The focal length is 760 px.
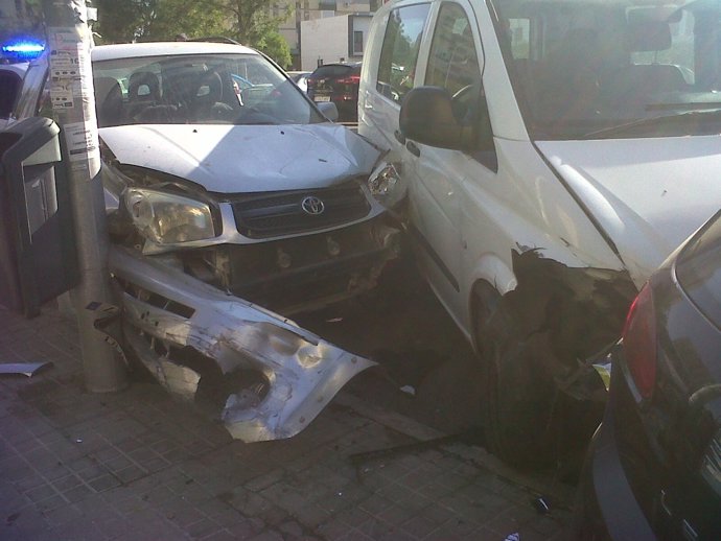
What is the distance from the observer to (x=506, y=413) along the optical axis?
10.5 feet

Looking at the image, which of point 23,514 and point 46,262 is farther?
point 46,262

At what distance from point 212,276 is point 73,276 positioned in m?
0.77

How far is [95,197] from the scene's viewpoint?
4012 mm

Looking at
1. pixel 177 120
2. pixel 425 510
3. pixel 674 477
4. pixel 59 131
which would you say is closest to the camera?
pixel 674 477

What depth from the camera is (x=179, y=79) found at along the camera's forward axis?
5277 mm

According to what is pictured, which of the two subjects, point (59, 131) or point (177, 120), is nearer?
point (59, 131)

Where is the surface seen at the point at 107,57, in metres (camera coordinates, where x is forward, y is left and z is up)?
(5.23, 1.75, 1.47)

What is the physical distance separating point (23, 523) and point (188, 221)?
1.56 metres

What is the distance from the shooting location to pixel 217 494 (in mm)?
3338

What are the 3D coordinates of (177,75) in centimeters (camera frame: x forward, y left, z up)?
(530, 129, 137)

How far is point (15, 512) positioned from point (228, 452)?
962 millimetres

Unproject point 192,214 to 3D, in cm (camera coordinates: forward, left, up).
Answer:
(383, 85, 28)

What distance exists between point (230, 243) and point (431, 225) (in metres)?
1.20

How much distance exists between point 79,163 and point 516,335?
2.39m

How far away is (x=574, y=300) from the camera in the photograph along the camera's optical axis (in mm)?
2889

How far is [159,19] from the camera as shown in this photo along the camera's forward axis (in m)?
25.5

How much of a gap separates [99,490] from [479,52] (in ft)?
9.15

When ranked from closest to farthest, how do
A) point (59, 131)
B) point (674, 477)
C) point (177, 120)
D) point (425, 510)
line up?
point (674, 477) < point (425, 510) < point (59, 131) < point (177, 120)

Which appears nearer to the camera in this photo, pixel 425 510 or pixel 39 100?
pixel 425 510

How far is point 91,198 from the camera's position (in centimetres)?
398

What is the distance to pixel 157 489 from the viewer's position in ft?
11.1

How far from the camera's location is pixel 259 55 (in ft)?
19.5
